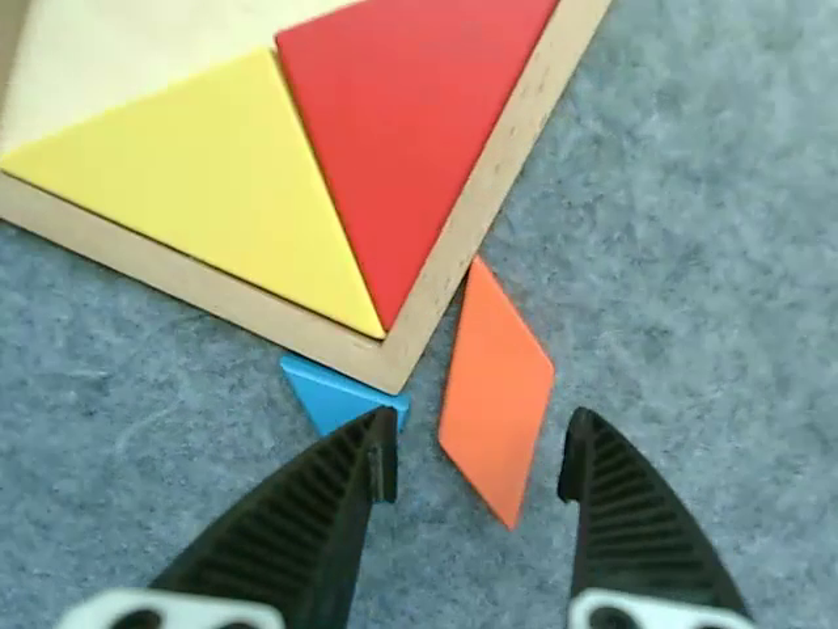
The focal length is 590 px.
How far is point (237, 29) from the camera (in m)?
0.128
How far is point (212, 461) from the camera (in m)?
0.163
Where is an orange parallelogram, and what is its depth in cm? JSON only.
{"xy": [495, 392], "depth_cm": 14.5}
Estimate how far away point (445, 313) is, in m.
0.149
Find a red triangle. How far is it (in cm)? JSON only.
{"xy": [405, 118], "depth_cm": 12.6}
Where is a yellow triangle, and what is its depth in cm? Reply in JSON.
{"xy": [208, 171], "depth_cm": 13.0}
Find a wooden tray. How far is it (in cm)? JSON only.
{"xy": [495, 169], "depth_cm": 12.9}
